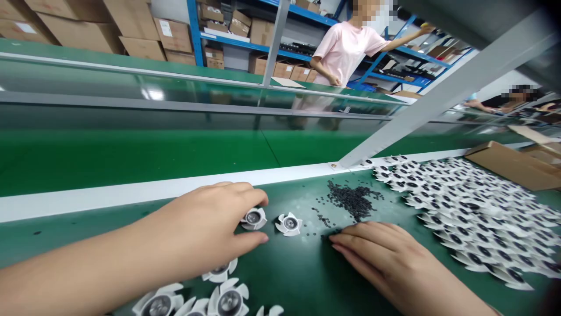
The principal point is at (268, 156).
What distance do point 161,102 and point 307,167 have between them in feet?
2.697

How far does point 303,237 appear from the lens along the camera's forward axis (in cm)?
19.1

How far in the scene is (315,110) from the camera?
4.594 feet

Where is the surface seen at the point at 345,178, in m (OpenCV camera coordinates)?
(0.168, 0.063, 0.298)

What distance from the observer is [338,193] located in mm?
263

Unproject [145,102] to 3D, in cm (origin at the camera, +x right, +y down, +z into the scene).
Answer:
(-60.7, -35.6, 66.8)

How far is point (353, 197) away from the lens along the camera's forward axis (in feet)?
0.850

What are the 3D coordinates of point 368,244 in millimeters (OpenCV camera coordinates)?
(111, 129, 150)

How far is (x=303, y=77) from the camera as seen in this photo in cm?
212.6

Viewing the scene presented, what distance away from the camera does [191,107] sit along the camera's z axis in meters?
0.683

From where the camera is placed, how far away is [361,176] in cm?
31.6

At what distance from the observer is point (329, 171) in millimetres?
301

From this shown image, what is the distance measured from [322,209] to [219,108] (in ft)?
2.297

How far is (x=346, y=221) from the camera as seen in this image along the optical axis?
22.1 cm
